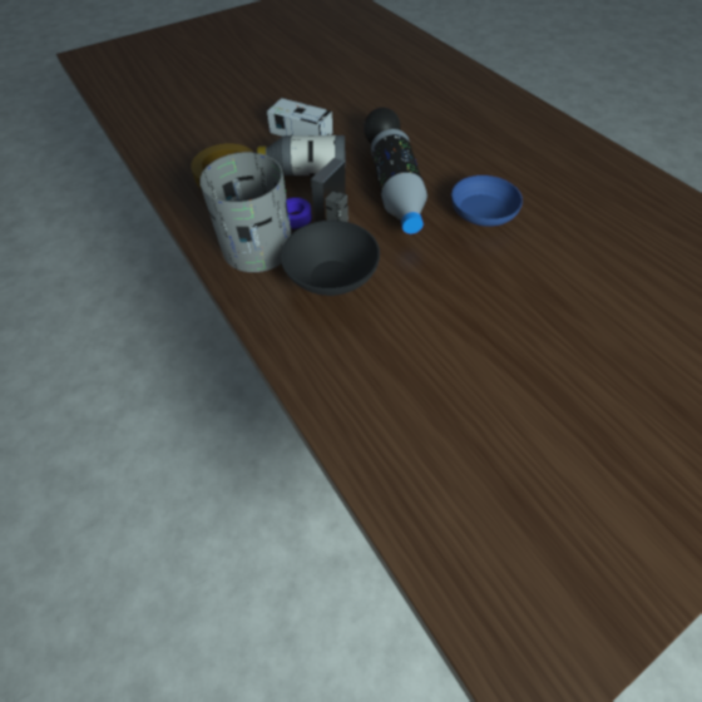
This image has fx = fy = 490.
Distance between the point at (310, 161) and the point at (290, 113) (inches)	6.0
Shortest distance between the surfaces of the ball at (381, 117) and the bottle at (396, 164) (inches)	1.2
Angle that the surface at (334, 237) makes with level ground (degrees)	52
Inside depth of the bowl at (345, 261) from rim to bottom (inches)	1.7
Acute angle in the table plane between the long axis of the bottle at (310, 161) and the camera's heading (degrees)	88
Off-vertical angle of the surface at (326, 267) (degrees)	88
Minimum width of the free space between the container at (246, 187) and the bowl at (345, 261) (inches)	0.5
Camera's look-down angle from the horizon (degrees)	55
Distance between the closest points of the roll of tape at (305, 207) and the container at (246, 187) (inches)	0.3
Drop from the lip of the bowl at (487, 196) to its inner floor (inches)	1.0
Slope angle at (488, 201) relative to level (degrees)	2
